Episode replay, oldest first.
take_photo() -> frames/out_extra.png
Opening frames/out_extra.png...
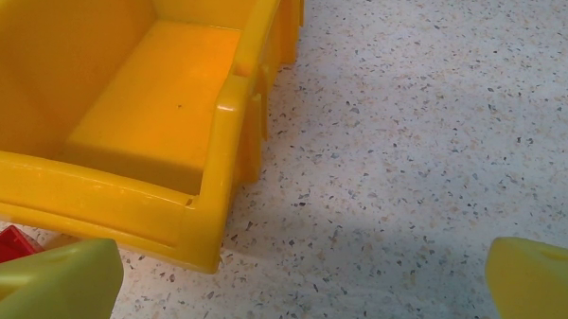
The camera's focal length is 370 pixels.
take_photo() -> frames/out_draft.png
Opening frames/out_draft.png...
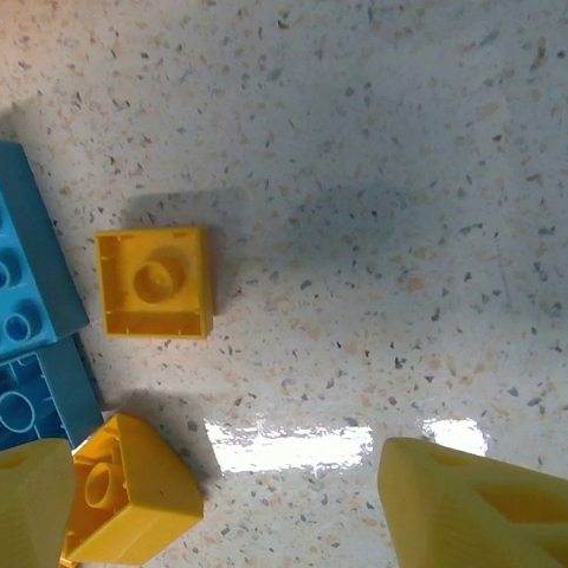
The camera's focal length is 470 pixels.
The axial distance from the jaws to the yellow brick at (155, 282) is 5.6 centimeters.
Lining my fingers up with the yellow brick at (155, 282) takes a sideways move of 2.0 centimeters to the left.
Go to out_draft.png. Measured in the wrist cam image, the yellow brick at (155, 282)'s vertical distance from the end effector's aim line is 1.3 centimeters up.
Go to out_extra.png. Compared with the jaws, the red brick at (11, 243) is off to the left.
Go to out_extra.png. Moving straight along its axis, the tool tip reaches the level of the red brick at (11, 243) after 4.1 centimeters.
